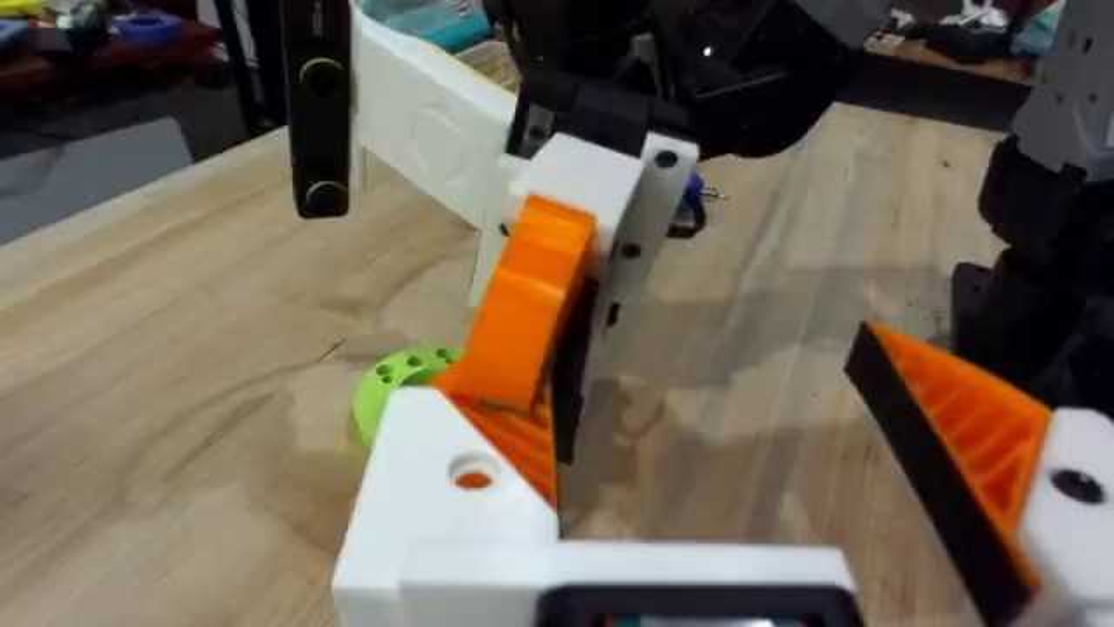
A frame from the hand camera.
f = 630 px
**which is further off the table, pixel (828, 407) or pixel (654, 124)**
pixel (654, 124)

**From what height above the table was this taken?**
0.287 m

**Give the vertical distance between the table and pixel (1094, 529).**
0.219 m

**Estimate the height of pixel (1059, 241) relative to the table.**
0.117 m

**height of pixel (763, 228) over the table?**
0.000 m

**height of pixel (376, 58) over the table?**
0.208 m

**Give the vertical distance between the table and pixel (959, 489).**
0.209 m

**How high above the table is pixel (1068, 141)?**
0.167 m

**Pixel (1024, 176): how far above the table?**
0.140 m

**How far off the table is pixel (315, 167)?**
0.155 m

